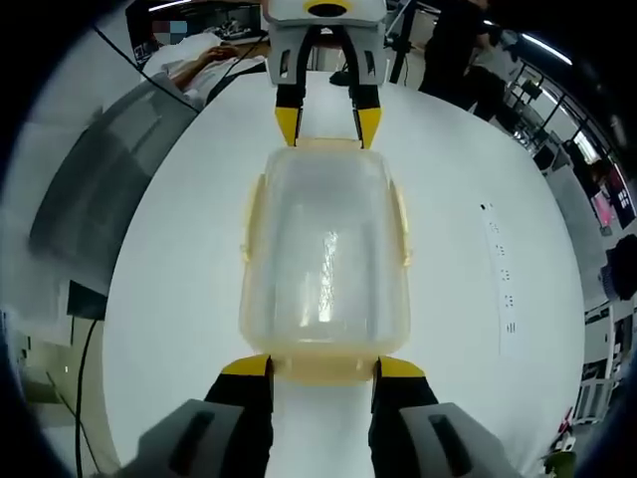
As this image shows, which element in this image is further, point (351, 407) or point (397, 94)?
point (397, 94)

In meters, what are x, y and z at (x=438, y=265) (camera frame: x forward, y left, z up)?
(0.233, -0.148, -0.015)

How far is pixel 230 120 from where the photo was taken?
0.329 meters

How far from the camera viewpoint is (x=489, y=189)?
1.003 feet

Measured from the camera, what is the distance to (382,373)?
0.270 feet

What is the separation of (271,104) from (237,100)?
101 millimetres

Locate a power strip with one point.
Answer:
(503, 289)

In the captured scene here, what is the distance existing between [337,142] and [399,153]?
188 millimetres

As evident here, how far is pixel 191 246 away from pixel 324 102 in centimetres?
38.9

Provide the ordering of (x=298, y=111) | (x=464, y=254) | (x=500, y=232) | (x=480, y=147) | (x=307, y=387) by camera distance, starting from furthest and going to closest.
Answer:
(x=480, y=147)
(x=500, y=232)
(x=464, y=254)
(x=307, y=387)
(x=298, y=111)

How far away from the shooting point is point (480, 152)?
361mm

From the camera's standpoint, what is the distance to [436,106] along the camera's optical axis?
43.8 cm

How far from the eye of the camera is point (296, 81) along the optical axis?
0.131 meters

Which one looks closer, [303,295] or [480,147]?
[303,295]

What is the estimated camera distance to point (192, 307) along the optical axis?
196 millimetres

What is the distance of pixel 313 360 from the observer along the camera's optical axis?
10.8 cm

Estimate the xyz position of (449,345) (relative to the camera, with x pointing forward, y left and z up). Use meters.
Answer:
(0.194, -0.151, -0.107)

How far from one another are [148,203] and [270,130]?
0.240 metres
